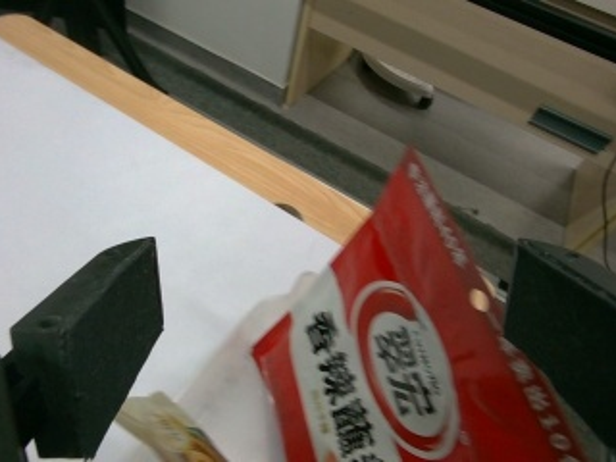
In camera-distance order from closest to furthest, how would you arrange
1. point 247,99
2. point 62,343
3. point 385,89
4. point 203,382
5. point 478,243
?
point 62,343
point 203,382
point 478,243
point 247,99
point 385,89

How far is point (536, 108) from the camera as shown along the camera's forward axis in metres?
1.21

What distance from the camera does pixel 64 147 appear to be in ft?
1.46

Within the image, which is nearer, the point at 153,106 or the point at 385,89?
the point at 153,106

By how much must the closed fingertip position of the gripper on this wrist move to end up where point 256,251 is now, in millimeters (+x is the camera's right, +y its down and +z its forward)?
(-56, 12, 302)

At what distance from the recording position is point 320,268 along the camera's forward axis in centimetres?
41.9

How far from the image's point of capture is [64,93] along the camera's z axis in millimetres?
503

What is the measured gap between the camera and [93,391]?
0.07 m

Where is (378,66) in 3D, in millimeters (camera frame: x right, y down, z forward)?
(297, -698, 1779)

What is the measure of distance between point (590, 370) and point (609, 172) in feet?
4.76

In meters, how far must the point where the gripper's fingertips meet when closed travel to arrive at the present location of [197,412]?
0.25

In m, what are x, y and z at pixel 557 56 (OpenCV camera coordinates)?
(0.641, -0.449, 1.088)

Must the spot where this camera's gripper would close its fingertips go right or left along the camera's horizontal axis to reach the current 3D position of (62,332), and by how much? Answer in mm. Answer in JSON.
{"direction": "left", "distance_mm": 42}

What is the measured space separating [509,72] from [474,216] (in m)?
0.48

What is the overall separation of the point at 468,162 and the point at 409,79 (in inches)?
16.99

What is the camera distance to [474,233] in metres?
1.39

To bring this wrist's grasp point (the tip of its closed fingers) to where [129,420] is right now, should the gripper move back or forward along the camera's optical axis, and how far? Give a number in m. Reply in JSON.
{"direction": "forward", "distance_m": 0.050}

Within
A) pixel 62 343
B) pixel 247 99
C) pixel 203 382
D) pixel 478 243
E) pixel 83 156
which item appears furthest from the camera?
pixel 247 99

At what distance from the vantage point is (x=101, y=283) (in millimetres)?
74

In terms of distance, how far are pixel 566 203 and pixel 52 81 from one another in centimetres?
170.2

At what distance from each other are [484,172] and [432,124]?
303 mm

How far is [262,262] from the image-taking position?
1.339ft

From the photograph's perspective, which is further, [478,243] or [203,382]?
[478,243]

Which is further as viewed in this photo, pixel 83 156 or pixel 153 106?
pixel 153 106

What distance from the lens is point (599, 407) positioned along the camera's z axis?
0.244 feet

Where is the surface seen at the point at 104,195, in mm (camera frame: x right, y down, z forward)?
(-207, -36, 417)

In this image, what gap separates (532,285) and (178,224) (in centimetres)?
37.1
